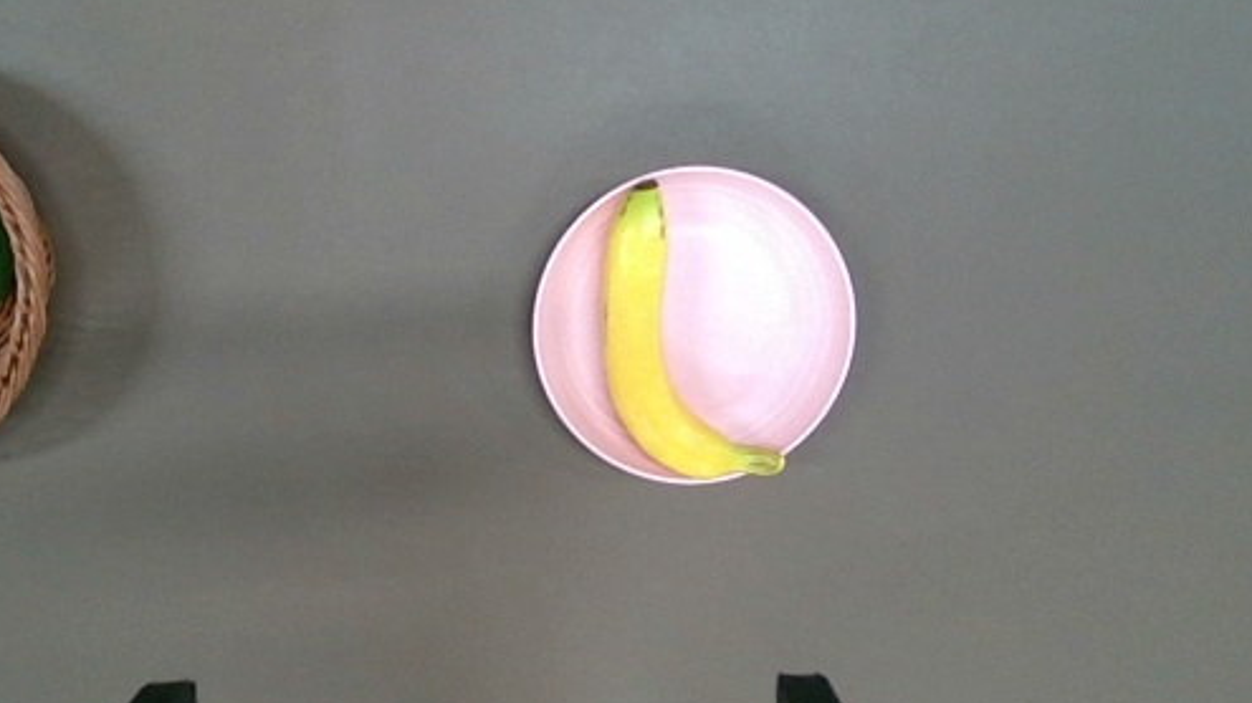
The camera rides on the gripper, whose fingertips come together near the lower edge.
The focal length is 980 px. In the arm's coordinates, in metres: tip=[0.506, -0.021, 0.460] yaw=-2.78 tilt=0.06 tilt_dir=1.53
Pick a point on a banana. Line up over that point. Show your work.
Banana: at (641, 347)
Going straight down, the gripper lands at: (545, 309)
Gap right in the image ~ 0.058 m
Gap up in the image ~ -0.023 m
Image right, in the arm's axes = (cos(yaw), sin(yaw)) = (cos(-2.78), sin(-2.78)) = (-0.935, -0.354)
Image up, in the arm's axes = (-sin(yaw), cos(yaw)) = (0.354, -0.935)
Move = gap right * image right + gap up * image up = 0.058 * (-0.935, -0.354) + (-0.023) * (0.354, -0.935) = (-0.062, 0.001) m
Goal = tip + move = (0.506, -0.021) + (-0.062, 0.001) = (0.444, -0.020) m
Distance to move = sqrt((-0.062)**2 + 0.001**2) = 0.062 m
Already lined up (within 0.02 m)? 0.062 >= 0.02, so no
